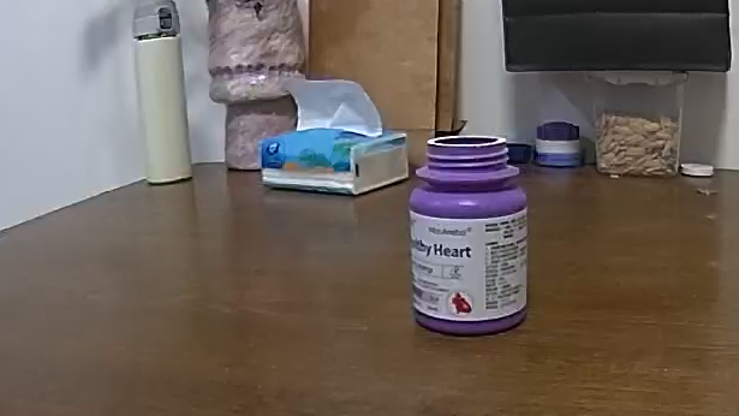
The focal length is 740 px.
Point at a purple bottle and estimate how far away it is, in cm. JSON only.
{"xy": [469, 236], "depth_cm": 36.5}
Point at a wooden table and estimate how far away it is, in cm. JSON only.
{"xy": [292, 414], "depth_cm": 31.4}
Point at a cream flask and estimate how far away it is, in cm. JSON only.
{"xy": [162, 110], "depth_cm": 86.7}
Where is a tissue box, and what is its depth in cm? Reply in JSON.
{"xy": [334, 164], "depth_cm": 73.8}
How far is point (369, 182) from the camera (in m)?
0.75
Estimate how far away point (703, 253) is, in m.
0.51
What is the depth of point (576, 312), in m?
0.41
